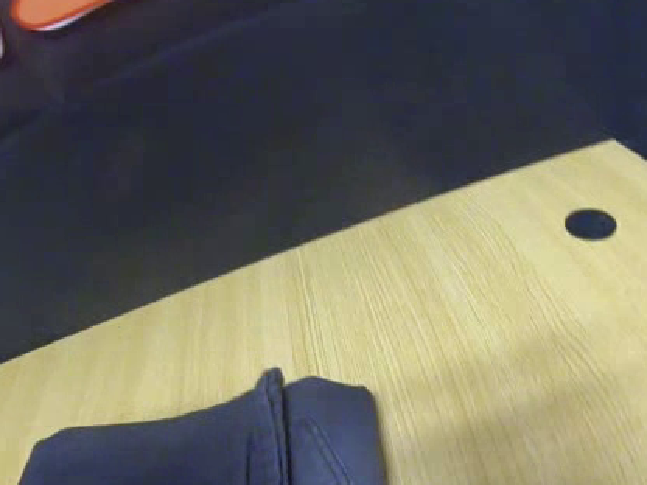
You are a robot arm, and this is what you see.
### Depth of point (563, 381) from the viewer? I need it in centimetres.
32 cm from the camera.

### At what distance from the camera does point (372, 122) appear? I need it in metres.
Around 0.50 m.

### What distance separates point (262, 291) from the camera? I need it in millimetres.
The depth is 554 mm.

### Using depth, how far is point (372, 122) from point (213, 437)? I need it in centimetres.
I get 37 cm.

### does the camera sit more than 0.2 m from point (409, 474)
yes

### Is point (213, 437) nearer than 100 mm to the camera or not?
no

